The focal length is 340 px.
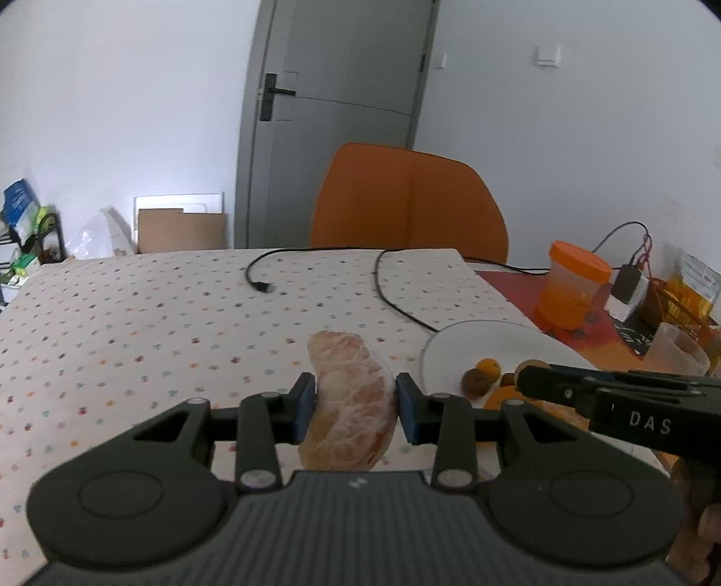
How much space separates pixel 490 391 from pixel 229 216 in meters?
1.553

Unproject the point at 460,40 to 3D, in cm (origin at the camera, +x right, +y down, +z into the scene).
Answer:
(47.1, -119.7, 114.3)

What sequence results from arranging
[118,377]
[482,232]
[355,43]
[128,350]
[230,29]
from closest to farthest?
[118,377] → [128,350] → [482,232] → [230,29] → [355,43]

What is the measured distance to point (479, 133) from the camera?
3.810 ft

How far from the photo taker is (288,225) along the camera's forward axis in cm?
164.9

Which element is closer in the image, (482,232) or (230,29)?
(482,232)

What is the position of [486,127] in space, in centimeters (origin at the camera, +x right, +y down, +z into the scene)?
(50.4, -68.2, 111.9)

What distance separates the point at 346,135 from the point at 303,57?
45.6 cm

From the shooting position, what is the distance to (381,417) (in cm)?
12.7

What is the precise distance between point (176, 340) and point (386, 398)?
22.7 cm

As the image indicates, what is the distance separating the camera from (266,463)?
6.6 centimetres

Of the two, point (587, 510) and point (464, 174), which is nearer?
point (587, 510)

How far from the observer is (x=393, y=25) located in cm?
124.5

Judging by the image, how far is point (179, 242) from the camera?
141.3 centimetres

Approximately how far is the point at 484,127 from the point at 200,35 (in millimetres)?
1314

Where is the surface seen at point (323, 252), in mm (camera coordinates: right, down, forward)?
(-51, -72, 489)

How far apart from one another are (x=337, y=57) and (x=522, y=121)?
91.2cm

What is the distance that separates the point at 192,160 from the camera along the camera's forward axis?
133.6cm

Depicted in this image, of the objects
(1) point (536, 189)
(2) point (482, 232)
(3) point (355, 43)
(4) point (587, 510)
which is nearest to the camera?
(4) point (587, 510)

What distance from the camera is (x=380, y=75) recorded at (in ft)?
4.541

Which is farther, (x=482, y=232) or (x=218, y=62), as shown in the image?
(x=218, y=62)

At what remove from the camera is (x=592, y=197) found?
747 millimetres

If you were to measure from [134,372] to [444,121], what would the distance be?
1555 mm
